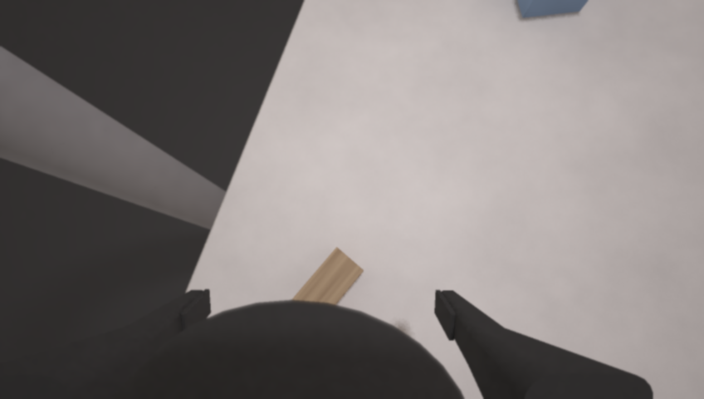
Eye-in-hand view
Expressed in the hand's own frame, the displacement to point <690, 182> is 24.9cm to the right, 4.2cm up and 8.7cm forward.
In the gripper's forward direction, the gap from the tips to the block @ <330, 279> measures 5.7cm.
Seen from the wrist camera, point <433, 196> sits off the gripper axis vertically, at 3.2cm up.
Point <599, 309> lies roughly 18.5cm from the fingertips.
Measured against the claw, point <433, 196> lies right.
